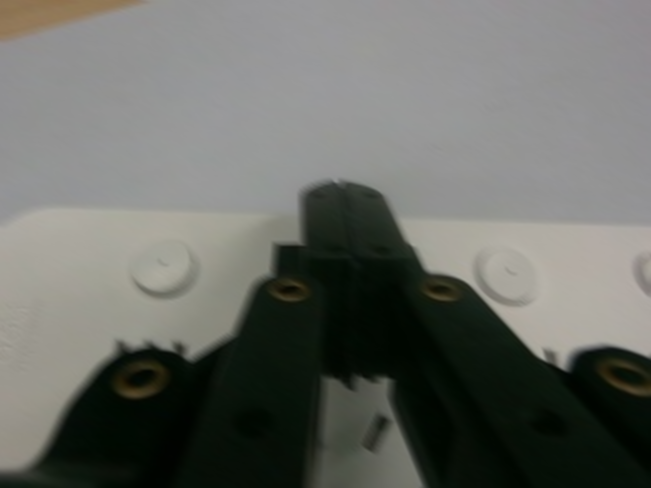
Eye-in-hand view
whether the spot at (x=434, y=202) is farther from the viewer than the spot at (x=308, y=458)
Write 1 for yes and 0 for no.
1

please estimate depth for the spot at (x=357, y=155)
Close to 17.1 centimeters.

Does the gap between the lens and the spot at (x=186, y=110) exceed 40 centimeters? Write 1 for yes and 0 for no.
0

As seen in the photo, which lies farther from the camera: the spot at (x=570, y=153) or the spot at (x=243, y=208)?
The spot at (x=570, y=153) is farther.

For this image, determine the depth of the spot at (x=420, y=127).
18.1 centimeters.

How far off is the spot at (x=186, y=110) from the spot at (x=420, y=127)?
Straight line: 9.5 centimeters.

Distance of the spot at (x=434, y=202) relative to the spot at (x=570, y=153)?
About 6.4 centimeters apart.

